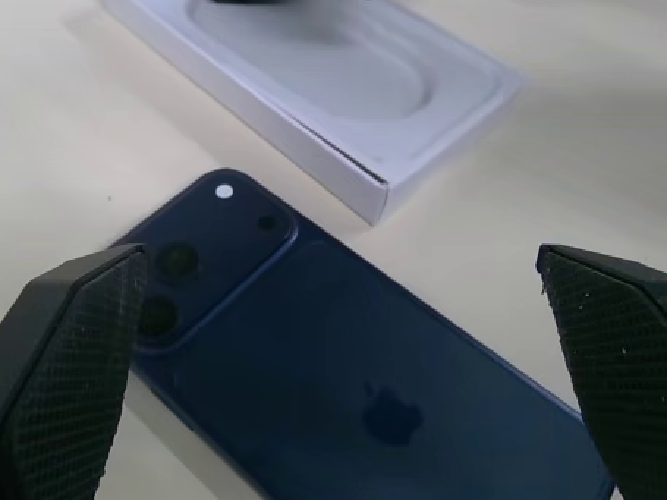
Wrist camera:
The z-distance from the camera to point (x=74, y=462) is 71 millimeters.
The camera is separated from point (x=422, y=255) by 206 millimeters.
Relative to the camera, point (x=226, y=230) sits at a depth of 194 millimeters.
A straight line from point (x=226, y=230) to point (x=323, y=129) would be 60 millimeters long.
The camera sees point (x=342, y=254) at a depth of 196 millimeters.
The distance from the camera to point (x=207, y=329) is 175 millimeters.
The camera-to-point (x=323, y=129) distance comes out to 224 millimeters.
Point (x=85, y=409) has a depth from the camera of 75 millimeters.
